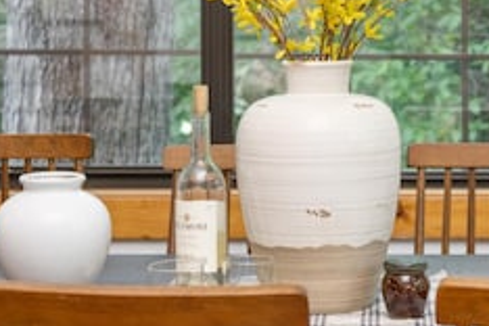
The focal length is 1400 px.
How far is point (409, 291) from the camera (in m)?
1.924
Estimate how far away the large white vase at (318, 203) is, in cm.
194.7
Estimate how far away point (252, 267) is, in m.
2.001
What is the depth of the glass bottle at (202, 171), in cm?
194.3
